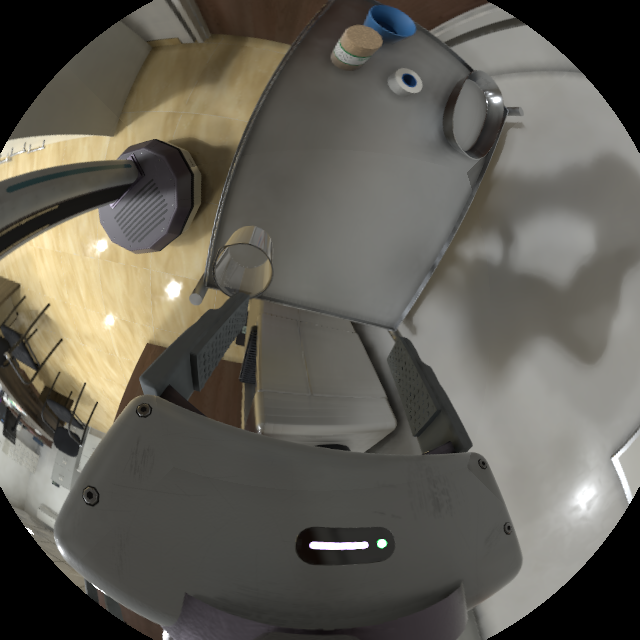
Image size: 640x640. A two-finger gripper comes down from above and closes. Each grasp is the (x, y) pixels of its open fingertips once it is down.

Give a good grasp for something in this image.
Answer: [[249, 256], [258, 220]]

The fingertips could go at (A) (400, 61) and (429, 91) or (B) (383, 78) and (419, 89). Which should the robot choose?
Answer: B

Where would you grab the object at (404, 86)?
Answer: [[387, 67], [415, 99]]

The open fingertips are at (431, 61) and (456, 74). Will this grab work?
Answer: No

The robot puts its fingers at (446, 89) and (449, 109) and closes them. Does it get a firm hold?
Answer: No

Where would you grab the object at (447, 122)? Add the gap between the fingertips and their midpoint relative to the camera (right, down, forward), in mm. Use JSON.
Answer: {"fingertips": [[433, 99], [456, 110]], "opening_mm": 51, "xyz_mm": [203, -348, 182]}

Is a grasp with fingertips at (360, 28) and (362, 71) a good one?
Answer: Yes

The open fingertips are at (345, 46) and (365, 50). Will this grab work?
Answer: No

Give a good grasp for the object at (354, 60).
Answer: [[332, 36], [378, 59]]

